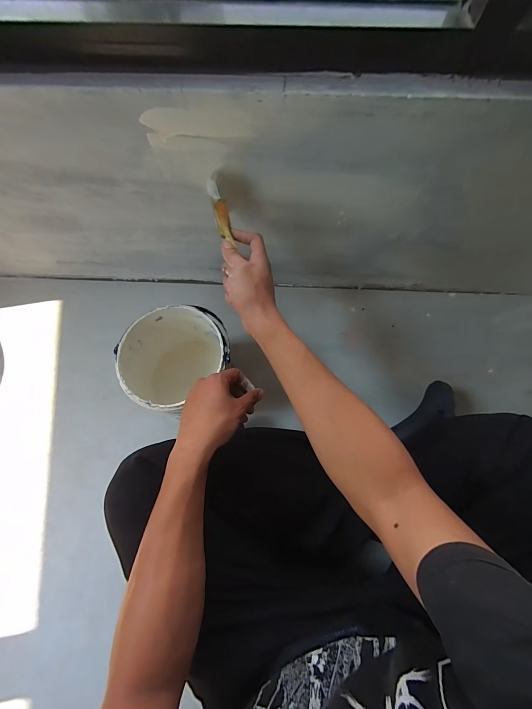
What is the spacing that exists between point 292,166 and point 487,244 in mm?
495

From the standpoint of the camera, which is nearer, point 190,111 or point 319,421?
point 319,421

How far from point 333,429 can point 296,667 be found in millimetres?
271

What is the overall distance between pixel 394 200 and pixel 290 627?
0.700m

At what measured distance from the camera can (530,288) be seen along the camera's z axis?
0.730 m

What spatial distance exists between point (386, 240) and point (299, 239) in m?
0.171

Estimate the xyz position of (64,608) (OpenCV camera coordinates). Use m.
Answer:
(-0.356, 0.450, 0.544)

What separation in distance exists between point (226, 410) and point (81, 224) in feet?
1.614

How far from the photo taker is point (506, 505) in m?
0.415

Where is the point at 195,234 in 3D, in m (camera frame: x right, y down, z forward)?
(-0.138, -0.236, 0.603)

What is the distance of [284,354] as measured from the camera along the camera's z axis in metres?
0.375

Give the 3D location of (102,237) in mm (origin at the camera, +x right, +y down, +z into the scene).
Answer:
(-338, -241, 636)

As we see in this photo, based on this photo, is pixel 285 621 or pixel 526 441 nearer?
pixel 526 441

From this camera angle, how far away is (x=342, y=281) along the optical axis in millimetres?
739

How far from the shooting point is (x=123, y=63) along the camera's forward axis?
1.586 ft

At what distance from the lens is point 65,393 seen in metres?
0.666

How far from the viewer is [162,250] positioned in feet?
2.143

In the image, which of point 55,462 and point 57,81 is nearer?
point 57,81

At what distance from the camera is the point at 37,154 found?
1.484 ft

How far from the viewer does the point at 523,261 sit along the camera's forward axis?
0.696 meters

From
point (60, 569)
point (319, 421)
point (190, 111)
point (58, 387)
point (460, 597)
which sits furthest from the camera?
point (58, 387)

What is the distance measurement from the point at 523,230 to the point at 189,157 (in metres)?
0.667

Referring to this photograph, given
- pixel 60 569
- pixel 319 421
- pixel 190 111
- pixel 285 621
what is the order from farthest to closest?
pixel 60 569, pixel 285 621, pixel 190 111, pixel 319 421
